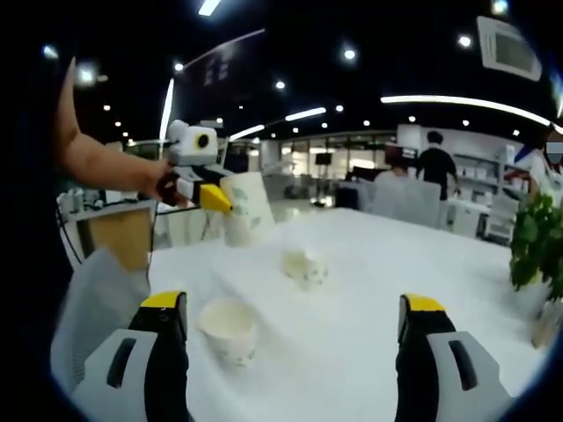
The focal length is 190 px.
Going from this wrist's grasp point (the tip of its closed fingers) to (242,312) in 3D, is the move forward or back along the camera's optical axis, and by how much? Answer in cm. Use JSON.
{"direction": "forward", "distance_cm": 8.3}

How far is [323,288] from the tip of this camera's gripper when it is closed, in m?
0.319

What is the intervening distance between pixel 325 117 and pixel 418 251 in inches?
227.53

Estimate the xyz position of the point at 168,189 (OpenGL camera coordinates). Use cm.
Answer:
(-19.9, 4.0, -25.5)

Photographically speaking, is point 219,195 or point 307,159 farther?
point 307,159

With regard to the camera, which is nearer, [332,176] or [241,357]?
[241,357]

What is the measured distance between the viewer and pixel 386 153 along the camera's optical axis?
8.677 ft

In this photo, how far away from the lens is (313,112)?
429.1cm

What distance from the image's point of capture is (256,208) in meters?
0.209

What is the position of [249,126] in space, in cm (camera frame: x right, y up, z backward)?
(-130.7, 278.2, -535.6)

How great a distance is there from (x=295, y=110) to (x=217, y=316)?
541.4 centimetres

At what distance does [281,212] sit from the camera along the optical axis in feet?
15.066

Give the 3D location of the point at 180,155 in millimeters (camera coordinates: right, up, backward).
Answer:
(-167, 89, -238)

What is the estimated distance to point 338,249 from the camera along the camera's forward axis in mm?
637

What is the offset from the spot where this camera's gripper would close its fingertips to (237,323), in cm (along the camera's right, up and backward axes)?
(-7.5, -7.8, -6.5)

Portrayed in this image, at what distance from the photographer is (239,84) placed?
559mm

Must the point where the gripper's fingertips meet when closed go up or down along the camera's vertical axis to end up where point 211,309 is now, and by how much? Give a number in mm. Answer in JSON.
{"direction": "down", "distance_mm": 76}

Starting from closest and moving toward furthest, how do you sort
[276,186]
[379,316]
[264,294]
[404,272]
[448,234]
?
[379,316], [264,294], [404,272], [448,234], [276,186]

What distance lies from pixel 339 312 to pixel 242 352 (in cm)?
22.0

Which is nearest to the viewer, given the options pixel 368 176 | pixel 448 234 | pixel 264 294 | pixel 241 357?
pixel 241 357

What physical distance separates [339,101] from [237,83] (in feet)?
13.734

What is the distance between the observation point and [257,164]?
6000mm

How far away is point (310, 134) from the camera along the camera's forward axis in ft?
18.378

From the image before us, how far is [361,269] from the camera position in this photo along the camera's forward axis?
0.496m

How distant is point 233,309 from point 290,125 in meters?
6.166

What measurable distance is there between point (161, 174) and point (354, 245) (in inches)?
25.23
